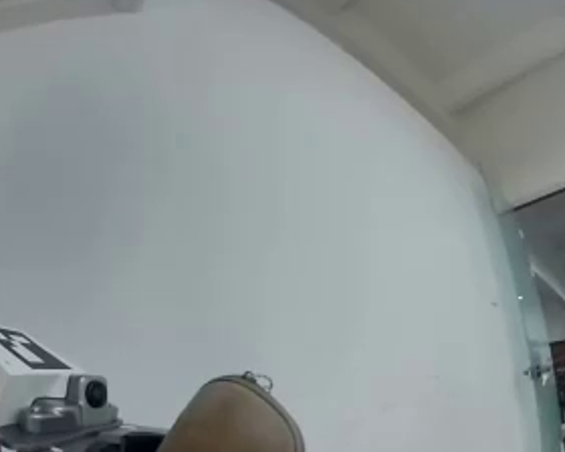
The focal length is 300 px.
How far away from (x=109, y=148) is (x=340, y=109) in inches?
34.66

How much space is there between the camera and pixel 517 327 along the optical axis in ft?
4.944

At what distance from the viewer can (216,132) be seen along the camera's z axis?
791 millimetres

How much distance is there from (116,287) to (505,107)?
3.385 metres

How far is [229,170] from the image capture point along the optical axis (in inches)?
29.79

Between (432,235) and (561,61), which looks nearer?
(432,235)

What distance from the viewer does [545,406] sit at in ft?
4.308

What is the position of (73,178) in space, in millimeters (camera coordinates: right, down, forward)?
(-386, -103, 544)

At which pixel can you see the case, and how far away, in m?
[222, 424], 0.131 m

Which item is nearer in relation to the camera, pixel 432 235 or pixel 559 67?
pixel 432 235

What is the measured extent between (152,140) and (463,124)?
3200mm

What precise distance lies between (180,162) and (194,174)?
0.133 ft

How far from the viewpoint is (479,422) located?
0.888 m

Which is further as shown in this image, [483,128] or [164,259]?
[483,128]

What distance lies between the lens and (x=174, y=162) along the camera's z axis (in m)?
0.681

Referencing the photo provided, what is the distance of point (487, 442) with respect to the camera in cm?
86.1

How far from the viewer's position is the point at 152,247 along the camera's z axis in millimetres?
567

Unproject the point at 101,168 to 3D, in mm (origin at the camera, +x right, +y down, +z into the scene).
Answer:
(-350, -123, 583)
